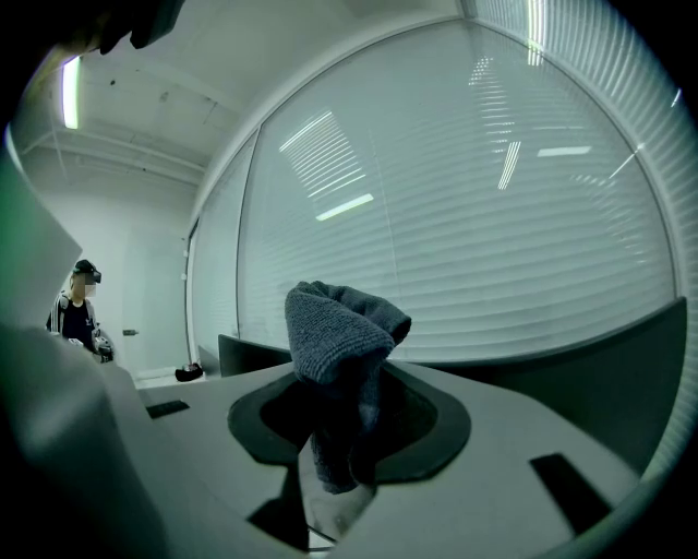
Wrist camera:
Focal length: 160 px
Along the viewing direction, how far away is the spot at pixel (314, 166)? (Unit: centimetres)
Depth: 42.8 centimetres.

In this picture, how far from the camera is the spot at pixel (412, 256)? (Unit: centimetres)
27.6 centimetres from the camera.

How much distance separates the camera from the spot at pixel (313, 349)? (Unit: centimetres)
It's 6.6 centimetres away.

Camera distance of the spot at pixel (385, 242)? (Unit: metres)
0.304 metres from the camera.

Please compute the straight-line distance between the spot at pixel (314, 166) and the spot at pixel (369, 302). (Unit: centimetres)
My estimate is 49.3 centimetres.

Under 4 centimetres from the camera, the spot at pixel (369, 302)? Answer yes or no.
no

